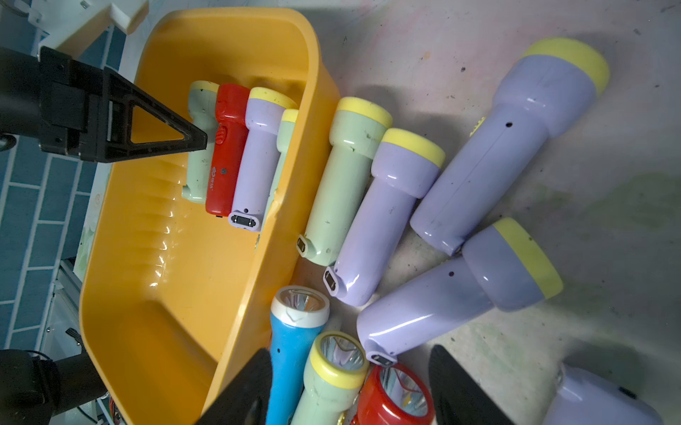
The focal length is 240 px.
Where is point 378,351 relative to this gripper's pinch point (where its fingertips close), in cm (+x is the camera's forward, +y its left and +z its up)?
(6.3, -2.2, -3.0)

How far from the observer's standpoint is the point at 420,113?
0.646ft

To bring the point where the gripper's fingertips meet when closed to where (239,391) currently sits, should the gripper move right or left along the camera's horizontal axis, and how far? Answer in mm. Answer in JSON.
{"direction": "left", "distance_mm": 32}

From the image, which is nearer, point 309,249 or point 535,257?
point 535,257

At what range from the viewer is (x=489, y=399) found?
0.067 metres

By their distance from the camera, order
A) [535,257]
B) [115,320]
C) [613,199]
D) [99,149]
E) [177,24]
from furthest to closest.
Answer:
[115,320]
[177,24]
[99,149]
[613,199]
[535,257]

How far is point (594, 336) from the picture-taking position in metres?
0.140

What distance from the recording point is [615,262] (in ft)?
0.456

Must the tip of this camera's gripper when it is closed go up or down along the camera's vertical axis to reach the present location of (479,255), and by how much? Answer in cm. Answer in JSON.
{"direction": "up", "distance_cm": 3.1}

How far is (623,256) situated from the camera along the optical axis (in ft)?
0.452

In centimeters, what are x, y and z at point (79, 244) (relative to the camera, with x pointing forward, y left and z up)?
(47.5, 52.4, -4.5)

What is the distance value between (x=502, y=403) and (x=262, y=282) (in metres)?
0.178

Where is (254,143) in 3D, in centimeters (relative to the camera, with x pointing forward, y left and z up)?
(21.8, 8.1, 6.6)

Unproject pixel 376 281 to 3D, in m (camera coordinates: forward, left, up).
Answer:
(0.175, -0.025, -0.042)

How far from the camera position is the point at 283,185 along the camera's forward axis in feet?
0.527

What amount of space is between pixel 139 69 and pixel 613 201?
41.3 centimetres

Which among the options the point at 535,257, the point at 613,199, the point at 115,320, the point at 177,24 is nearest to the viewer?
the point at 535,257

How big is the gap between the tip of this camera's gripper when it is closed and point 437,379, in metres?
0.034

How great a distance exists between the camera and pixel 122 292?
308 millimetres

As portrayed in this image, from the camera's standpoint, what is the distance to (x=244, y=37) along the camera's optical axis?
0.216 metres

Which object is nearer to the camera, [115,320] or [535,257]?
[535,257]

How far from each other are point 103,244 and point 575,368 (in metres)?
0.441

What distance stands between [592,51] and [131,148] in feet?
0.978

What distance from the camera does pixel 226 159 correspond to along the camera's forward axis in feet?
0.761

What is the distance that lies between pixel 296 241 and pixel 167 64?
24.2 cm

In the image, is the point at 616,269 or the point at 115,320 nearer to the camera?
the point at 616,269

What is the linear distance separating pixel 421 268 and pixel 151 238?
34.3 cm
